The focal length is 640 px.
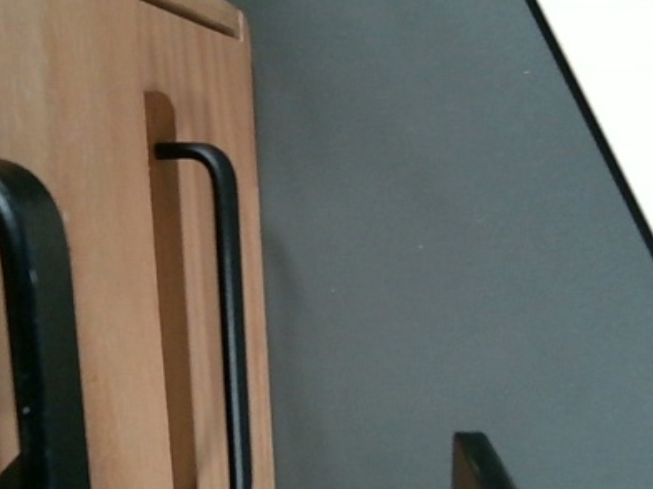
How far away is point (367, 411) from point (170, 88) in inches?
9.22

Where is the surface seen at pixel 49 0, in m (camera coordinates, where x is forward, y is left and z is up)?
(0.186, 0.083, 0.073)

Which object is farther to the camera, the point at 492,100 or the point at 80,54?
the point at 492,100

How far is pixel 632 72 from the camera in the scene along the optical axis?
0.336 meters

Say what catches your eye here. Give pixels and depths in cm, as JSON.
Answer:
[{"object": "black bar handle", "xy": [40, 371], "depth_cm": 12.3}]

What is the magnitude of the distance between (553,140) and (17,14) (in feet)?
0.903

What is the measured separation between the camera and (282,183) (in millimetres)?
392

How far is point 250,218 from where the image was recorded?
38.0 centimetres

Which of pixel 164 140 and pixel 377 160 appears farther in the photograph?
pixel 377 160

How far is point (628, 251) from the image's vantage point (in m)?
0.353

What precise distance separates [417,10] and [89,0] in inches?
8.05

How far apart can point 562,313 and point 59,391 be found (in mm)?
303

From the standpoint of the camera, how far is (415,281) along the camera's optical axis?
1.255 ft

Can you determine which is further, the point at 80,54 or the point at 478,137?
the point at 478,137

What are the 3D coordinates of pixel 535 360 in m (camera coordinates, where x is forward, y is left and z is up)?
(0.374, -0.119, -0.066)

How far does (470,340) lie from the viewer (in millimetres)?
381

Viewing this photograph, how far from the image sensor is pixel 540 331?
0.371m

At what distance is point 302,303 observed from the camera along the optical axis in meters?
0.402
